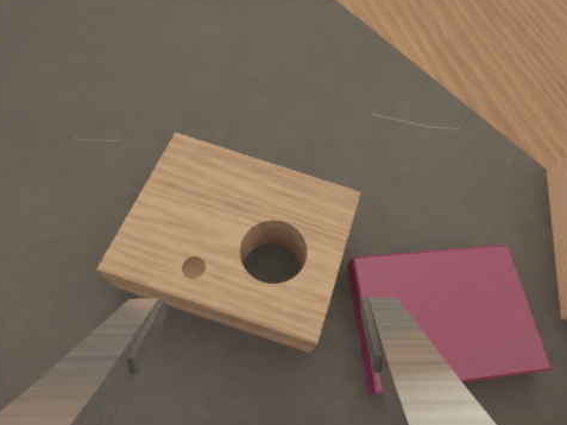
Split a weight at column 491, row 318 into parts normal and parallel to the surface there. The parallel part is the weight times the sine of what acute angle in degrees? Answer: 0 degrees
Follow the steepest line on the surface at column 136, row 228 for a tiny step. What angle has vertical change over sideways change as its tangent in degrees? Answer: 0 degrees
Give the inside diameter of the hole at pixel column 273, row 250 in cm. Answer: 2.3 cm
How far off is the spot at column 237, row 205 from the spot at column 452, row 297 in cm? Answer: 8.7 cm
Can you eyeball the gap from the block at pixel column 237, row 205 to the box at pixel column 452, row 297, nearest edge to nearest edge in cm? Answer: 0.5 cm
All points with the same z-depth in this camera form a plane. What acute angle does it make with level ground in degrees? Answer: 26 degrees
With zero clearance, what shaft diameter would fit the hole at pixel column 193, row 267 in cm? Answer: 0.8 cm
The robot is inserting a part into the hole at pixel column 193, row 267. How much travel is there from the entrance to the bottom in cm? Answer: 0.4 cm
